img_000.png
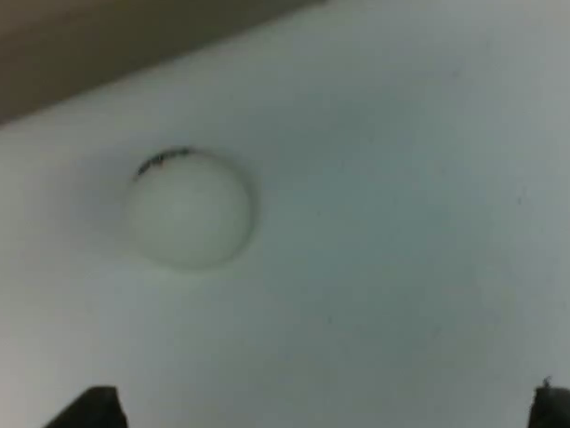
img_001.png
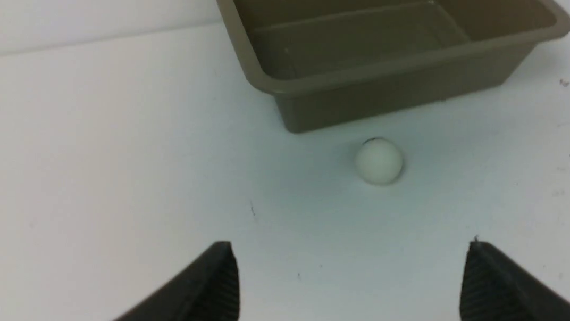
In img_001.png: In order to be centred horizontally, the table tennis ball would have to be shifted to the left.
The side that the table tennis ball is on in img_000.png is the left.
